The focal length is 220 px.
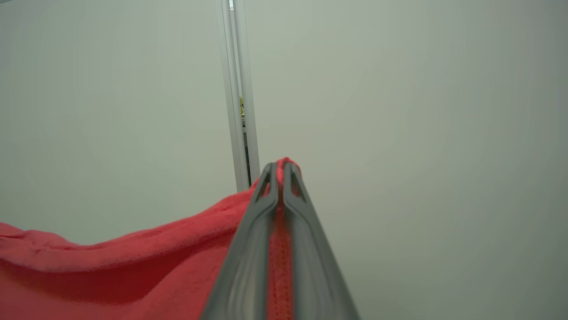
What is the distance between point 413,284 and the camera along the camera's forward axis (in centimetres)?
64.0

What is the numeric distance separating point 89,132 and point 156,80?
293mm

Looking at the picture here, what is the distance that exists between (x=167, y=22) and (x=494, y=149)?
987 mm

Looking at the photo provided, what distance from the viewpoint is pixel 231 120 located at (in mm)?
643

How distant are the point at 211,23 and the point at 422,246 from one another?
2.913 ft

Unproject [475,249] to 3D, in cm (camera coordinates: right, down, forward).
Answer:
(55.1, 26.8, 60.4)

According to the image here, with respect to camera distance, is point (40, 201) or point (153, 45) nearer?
point (153, 45)

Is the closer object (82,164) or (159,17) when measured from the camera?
(159,17)

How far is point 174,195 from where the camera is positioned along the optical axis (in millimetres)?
690

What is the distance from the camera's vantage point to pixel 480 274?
0.608 metres

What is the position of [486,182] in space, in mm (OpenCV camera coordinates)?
(559, 73, 581)

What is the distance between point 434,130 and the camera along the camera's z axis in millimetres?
586

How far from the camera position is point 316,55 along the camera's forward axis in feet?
1.977

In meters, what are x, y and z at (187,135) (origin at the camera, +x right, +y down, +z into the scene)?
(-0.295, -0.064, 0.663)

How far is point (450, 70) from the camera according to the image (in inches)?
22.10

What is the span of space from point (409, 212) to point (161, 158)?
2.504ft

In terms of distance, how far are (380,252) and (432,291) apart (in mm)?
198

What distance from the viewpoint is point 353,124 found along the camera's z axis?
61.3cm

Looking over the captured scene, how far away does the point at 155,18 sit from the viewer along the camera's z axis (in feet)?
2.059

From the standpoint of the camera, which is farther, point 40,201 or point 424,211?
point 40,201

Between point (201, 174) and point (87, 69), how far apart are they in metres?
0.493
